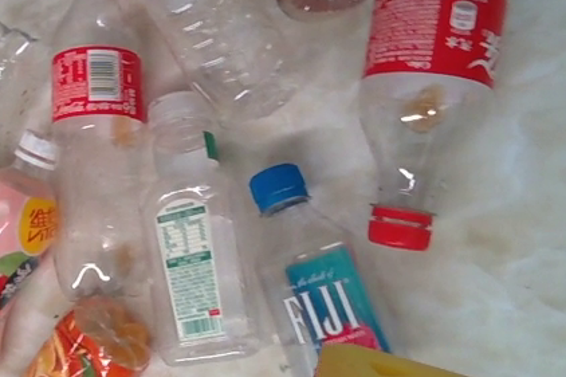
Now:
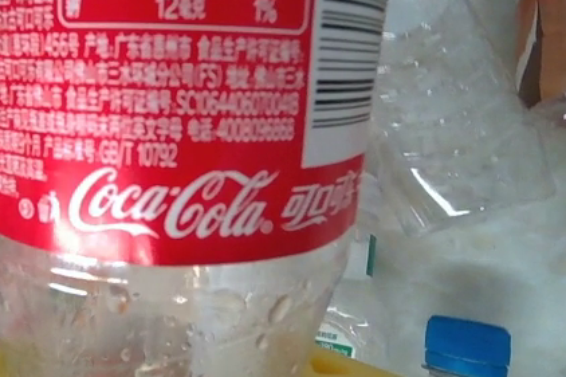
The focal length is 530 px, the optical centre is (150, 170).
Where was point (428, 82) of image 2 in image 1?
[218, 10]
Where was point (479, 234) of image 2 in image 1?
[299, 105]
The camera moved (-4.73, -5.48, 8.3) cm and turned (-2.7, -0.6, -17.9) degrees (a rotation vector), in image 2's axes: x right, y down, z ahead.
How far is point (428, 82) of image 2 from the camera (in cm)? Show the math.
Match in image 1: (218, 10)
Lens distortion: small
Without the rotation = (218, 10) rotated by (2.7, 0.6, 17.9) degrees = (275, 13)
Parallax in x = 275 − 428 = -153 px
Pixels from centre = 275 − 150 = 125 px
Depth = (focal length × move right − pixels from centre × move ahead) / parallax = (530 × (-4.73) − 125 × 8.3) / (-153) = (-2506.9 − 1037.5) / (-153) = -3544.4 / (-153) = 23.2 cm
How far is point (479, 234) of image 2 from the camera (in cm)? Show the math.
Match in image 1: (299, 105)
Lens distortion: small
Without the rotation = (299, 105) rotated by (2.7, 0.6, 17.9) degrees = (322, 130)
Parallax in x = 322 − 479 = -157 px
Pixels from centre = 322 − 150 = 172 px
Depth = (focal length × move right − pixels from centre × move ahead) / parallax = (530 × (-4.73) − 172 × 8.3) / (-157) = (-2506.9 − 1427.6) / (-157) = -3934.5 / (-157) = 25.1 cm
